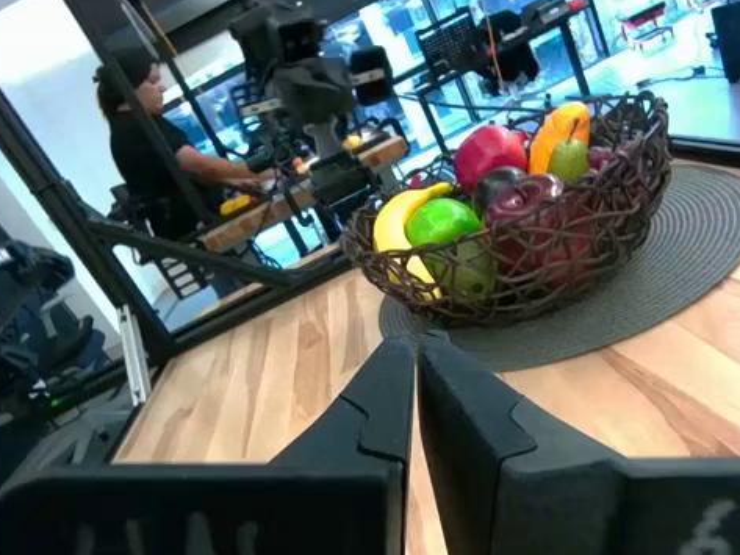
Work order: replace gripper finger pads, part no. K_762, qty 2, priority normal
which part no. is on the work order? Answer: K_762
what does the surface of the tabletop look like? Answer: It has a light wood grain with planks in varying tan and brown tones.
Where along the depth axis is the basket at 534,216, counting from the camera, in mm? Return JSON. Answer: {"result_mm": 366}
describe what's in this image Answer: A robot gripper points toward a dark woven basket of fruit on a round placemat on a wooden table, with a person working at another robot station in the background.
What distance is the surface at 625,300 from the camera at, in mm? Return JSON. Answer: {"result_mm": 393}
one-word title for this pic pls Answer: Fruit
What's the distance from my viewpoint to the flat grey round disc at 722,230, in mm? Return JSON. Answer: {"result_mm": 414}
